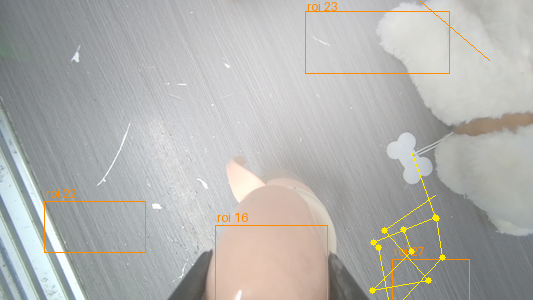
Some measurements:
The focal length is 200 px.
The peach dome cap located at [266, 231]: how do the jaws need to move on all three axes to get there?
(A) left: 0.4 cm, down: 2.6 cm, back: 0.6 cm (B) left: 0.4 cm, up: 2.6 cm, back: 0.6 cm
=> B
